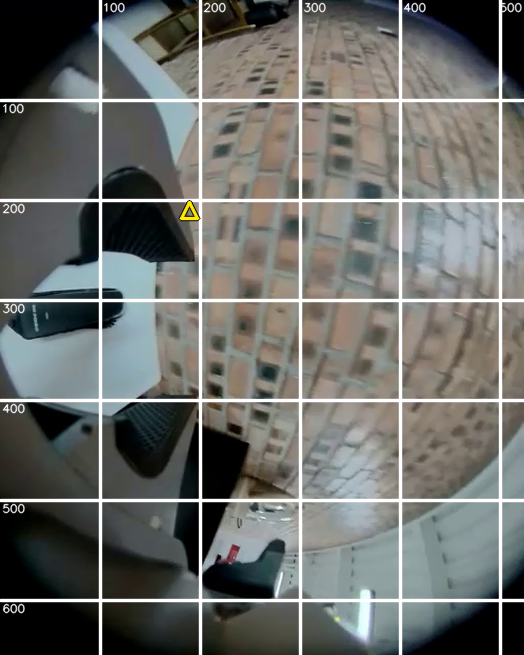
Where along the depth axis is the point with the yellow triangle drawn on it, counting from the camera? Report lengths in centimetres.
about 34.1 cm
